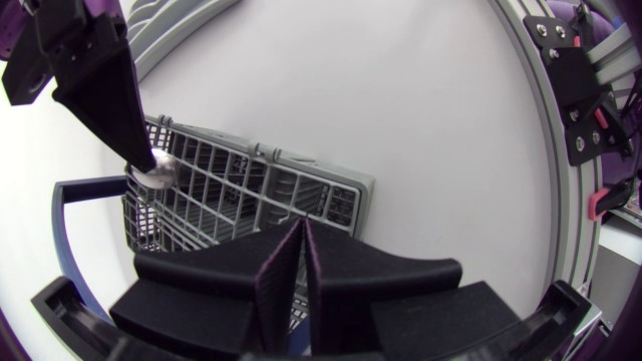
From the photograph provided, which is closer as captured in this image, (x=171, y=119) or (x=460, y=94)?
(x=171, y=119)

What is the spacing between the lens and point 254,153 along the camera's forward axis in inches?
4.71

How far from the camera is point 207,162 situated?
0.147 metres

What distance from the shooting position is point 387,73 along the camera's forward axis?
0.210 metres

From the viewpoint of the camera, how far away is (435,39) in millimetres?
191

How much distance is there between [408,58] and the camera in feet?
0.663

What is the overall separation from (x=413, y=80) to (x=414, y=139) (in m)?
0.060

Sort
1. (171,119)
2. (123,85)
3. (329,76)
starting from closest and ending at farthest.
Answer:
(123,85) < (171,119) < (329,76)

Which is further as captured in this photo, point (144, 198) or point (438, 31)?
point (438, 31)

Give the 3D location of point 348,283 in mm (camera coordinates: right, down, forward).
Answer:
(7, 24, 40)

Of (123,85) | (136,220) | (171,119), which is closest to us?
(123,85)

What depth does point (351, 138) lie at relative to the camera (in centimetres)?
22.3

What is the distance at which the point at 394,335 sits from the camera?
0.030 metres

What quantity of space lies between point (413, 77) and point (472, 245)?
182 mm

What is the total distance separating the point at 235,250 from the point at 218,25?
360 mm

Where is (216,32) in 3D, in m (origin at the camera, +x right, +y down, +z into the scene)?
(-0.149, -0.205, 0.290)

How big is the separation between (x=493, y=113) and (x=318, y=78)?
191 millimetres

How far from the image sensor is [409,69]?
202 millimetres

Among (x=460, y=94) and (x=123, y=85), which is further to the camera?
(x=460, y=94)

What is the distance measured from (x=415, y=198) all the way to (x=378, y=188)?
0.038 meters

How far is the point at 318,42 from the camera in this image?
235 millimetres

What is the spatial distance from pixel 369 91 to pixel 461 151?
4.36 inches

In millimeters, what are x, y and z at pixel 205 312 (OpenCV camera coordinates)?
(-21, 29, 33)
